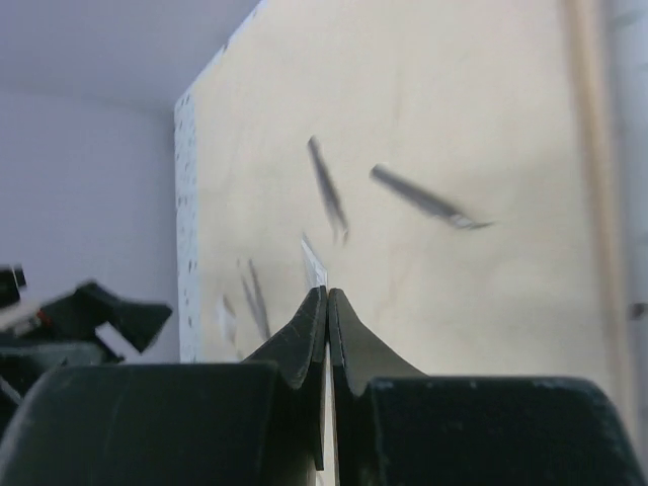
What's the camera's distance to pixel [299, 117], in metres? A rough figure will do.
0.41
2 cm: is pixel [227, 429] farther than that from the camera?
Yes
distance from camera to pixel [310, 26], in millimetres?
391
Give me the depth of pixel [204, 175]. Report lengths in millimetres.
653
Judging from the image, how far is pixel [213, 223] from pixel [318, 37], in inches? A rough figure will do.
13
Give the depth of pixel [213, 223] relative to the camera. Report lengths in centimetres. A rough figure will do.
62
